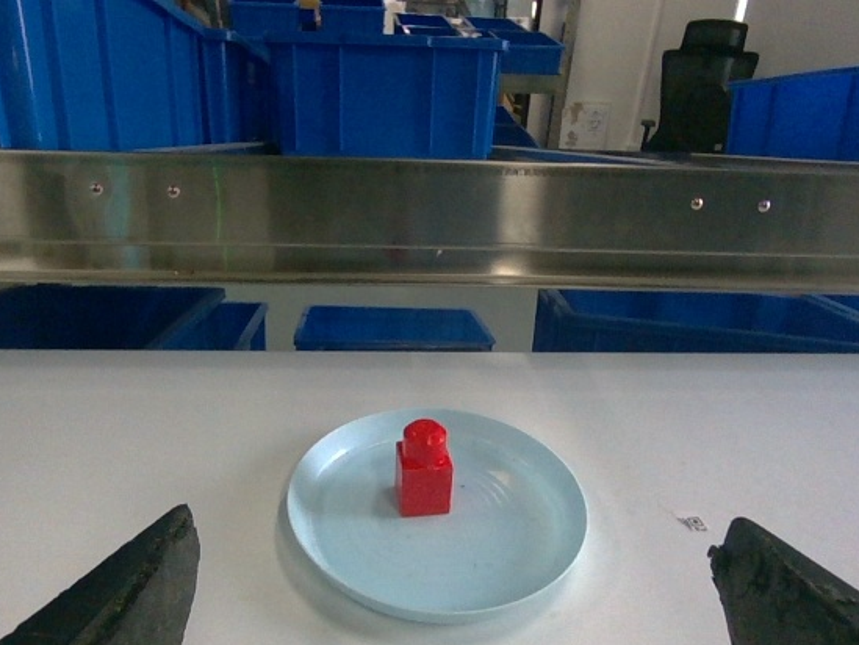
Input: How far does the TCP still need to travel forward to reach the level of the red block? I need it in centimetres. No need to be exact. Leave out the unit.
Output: 22
